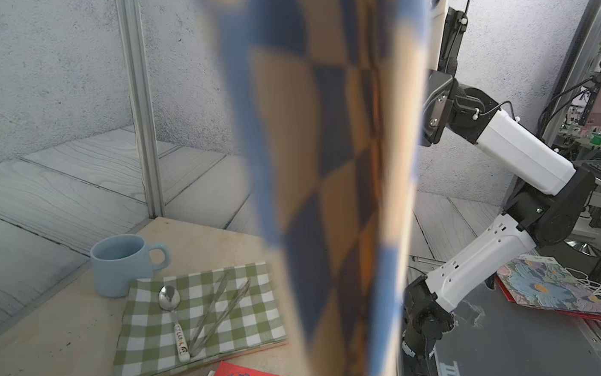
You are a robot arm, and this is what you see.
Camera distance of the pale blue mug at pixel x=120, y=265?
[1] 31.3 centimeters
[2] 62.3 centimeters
2
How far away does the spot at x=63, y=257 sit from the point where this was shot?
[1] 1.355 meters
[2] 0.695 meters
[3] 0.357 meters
2
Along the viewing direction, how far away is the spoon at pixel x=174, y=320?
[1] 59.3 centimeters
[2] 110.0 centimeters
1
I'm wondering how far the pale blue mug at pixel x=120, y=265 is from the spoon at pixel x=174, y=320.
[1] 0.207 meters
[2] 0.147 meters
2
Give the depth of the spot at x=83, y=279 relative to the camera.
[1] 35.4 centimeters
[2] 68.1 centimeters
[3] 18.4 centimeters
2
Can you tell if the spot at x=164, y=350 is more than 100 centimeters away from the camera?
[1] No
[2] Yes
1
